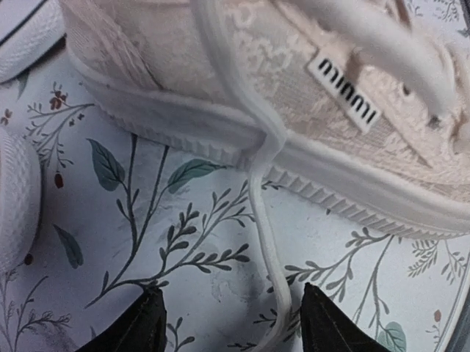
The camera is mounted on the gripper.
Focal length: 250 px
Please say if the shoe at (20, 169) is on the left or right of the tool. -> Confirmed: left.
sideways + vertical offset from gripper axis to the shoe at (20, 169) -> Shift 3.6 inches to the left and 2.1 inches up.
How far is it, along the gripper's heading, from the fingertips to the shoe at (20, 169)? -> 0.4 inches.
